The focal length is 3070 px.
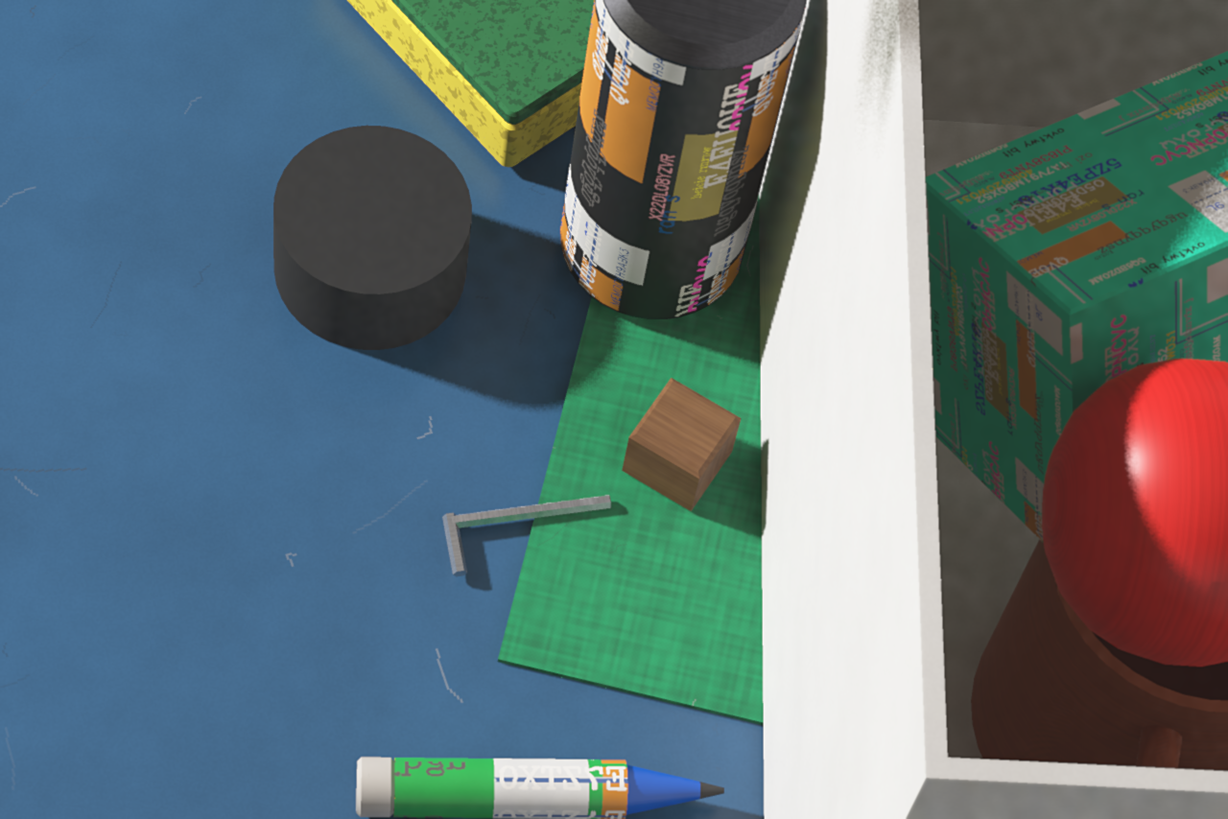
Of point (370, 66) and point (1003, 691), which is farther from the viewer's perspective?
point (370, 66)

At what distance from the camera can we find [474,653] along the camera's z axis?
824 millimetres

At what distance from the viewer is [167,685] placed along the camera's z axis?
812 mm

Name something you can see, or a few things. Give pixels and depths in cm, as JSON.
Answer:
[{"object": "marker", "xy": [516, 788], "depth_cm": 79.1}, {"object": "cap", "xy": [371, 237], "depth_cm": 84.5}]

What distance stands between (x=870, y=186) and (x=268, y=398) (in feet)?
0.76

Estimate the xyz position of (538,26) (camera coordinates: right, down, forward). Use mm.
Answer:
(-22, -110, 884)

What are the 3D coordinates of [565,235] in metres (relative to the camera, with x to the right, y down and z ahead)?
(-0.014, -0.049, 0.869)

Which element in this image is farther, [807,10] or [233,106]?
[233,106]

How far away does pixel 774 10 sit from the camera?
0.77m

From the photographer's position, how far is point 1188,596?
2.105 ft

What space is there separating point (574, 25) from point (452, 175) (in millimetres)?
63

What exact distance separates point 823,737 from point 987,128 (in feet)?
0.87

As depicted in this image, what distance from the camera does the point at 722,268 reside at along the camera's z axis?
33.83 inches

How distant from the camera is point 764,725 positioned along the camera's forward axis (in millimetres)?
819

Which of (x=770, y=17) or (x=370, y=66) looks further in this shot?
(x=370, y=66)

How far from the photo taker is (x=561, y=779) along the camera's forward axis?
0.79 m

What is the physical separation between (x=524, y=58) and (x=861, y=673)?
0.914 feet

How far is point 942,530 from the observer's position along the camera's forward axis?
849mm
